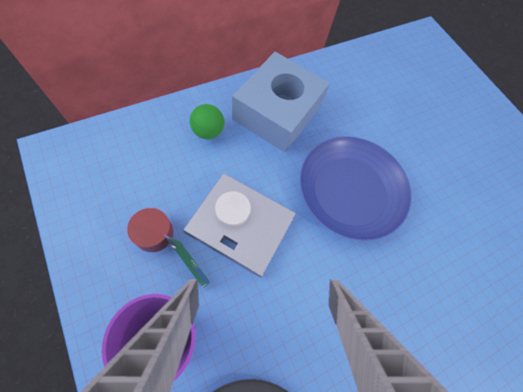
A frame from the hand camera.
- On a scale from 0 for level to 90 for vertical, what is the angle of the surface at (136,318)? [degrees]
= 84
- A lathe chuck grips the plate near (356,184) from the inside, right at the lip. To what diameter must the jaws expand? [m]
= 0.153
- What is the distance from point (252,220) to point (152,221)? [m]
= 0.121
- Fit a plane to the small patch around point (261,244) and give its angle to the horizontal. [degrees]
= 0
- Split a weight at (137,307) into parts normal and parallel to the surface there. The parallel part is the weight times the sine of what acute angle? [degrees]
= 84
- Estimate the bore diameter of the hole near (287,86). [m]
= 0.048
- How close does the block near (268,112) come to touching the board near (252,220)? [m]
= 0.082
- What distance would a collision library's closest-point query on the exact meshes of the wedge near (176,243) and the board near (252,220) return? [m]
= 0.011
